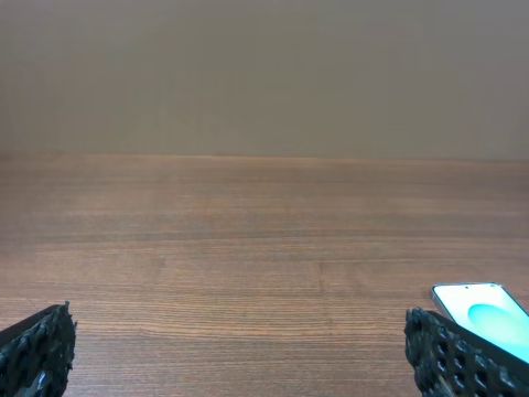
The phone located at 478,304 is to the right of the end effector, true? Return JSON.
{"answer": true}
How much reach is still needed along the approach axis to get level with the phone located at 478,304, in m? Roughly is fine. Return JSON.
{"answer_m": 0.18}
